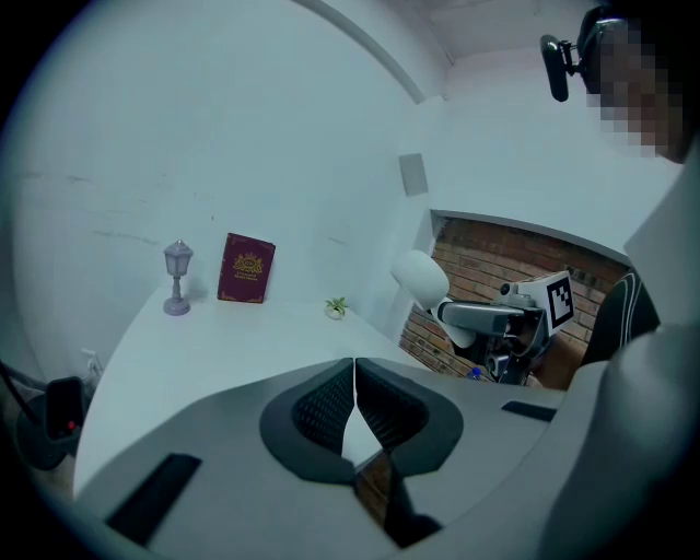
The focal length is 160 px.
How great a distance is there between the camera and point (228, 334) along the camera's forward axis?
349mm

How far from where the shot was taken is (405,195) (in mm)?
885

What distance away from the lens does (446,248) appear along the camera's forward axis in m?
0.887

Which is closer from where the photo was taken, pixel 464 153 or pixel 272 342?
pixel 272 342

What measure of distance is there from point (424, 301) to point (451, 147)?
114.1 cm

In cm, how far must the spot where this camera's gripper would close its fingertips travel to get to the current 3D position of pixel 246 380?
29.1

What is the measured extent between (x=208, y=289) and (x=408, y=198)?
1.054m

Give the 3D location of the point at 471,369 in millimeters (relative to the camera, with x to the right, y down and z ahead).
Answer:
(609, 457, 666)

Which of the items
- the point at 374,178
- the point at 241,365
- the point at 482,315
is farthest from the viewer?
the point at 374,178

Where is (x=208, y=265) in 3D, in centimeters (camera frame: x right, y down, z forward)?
(-47.6, -4.6, 44.8)

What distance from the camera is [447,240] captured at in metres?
0.886

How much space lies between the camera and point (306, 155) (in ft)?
1.705

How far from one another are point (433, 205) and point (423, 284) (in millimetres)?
876

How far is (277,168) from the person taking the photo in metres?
0.480

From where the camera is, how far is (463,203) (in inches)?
27.77

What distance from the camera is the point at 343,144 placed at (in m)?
0.584

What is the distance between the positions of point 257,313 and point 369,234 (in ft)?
2.007

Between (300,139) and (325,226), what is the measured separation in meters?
0.354

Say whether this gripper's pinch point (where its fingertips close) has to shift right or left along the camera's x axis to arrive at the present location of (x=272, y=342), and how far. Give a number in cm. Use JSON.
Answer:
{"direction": "left", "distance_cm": 21.4}

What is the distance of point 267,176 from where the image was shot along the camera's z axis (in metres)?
0.471

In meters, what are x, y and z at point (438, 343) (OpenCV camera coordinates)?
(0.487, 0.367, 0.836)

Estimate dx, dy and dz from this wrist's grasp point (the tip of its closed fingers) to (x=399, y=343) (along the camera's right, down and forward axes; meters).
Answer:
(0.308, 0.374, 0.911)

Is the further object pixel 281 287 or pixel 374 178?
pixel 374 178

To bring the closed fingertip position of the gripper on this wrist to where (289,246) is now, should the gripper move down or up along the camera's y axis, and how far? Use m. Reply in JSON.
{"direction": "up", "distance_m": 0.178}

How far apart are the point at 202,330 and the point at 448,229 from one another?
118.9 cm

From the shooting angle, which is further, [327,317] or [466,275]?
[466,275]

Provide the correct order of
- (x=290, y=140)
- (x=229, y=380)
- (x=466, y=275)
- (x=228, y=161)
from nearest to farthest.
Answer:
(x=229, y=380) < (x=228, y=161) < (x=290, y=140) < (x=466, y=275)
